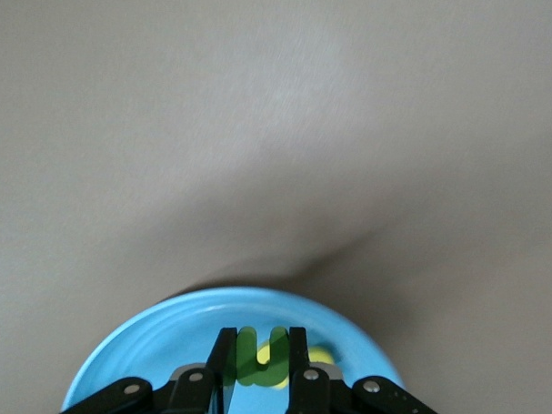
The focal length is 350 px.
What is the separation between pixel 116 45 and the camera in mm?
190

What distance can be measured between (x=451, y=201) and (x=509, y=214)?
0.036 m

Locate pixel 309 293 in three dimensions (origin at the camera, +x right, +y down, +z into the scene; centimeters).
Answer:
(2.0, 5.1, 20.7)

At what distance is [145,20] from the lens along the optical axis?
18.9 centimetres

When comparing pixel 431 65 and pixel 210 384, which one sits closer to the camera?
pixel 210 384

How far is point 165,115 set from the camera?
195 millimetres

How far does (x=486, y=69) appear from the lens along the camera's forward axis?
0.192 m

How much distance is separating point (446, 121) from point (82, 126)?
0.202 metres

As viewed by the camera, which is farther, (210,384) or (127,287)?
(127,287)

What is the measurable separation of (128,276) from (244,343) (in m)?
0.095

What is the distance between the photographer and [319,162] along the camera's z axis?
0.198m

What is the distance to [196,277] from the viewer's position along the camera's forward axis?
0.206 metres

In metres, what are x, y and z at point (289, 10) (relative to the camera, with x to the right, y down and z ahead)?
(0.007, -0.104, 0.188)

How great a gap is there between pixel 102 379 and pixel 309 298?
0.127 metres

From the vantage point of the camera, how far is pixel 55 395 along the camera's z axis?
21.6 cm

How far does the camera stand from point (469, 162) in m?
0.198

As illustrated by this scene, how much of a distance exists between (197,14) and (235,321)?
168 millimetres

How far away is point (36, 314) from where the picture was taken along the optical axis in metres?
0.209

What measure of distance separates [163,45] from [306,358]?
0.560 ft

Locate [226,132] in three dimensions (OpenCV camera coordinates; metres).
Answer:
(-0.027, -0.041, 0.196)
